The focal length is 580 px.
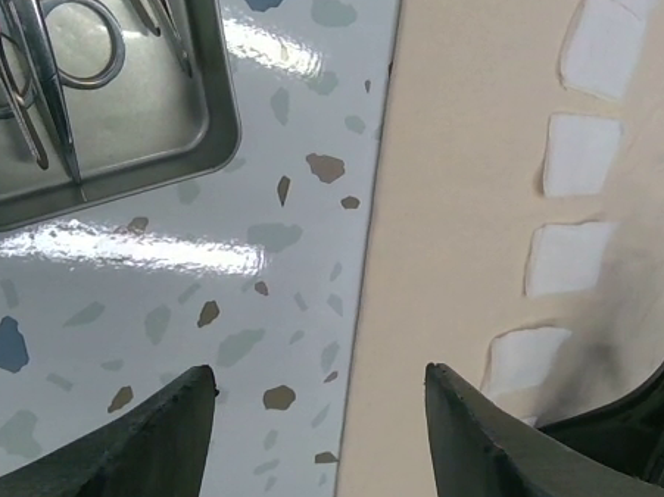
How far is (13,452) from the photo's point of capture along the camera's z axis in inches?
8.40

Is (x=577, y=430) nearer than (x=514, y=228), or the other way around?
(x=514, y=228)

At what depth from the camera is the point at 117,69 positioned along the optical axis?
19.0 cm

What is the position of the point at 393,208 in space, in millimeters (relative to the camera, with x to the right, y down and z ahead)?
(30, -19, 276)

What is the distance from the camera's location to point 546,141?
0.320 m

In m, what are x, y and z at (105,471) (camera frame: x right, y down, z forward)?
(-0.033, 0.032, 0.082)

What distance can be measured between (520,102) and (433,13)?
0.076 metres

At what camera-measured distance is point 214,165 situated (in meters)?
0.190

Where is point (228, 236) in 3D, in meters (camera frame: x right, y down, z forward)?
(-0.041, -0.005, 0.234)

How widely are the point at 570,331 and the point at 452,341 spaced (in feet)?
0.405

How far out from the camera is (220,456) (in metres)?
0.269

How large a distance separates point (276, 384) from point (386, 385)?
0.072 m

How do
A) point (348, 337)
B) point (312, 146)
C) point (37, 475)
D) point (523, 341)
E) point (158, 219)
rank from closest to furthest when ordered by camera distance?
point (37, 475) → point (158, 219) → point (312, 146) → point (348, 337) → point (523, 341)

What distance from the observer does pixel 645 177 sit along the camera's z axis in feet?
1.292

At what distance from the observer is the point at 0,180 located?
0.183 metres

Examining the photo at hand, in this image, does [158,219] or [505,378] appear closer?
[158,219]

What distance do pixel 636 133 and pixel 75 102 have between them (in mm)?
334

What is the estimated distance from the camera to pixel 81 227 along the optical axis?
0.201 meters

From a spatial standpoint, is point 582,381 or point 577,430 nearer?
point 577,430

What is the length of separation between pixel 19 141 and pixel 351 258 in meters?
0.145

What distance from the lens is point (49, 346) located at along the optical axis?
0.682ft

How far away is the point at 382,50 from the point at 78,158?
128 millimetres

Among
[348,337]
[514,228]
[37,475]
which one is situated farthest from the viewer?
[514,228]
